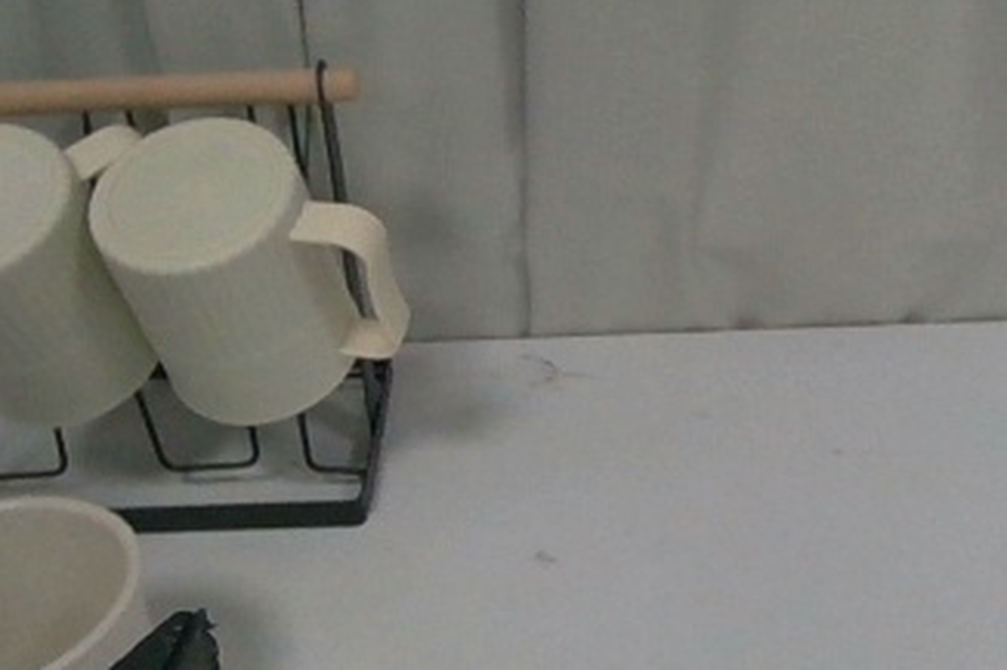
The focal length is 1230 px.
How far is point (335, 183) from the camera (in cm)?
50.6
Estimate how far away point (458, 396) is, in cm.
60.3
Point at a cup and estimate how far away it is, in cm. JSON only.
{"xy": [217, 248], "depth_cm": 41.9}
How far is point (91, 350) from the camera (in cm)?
46.0
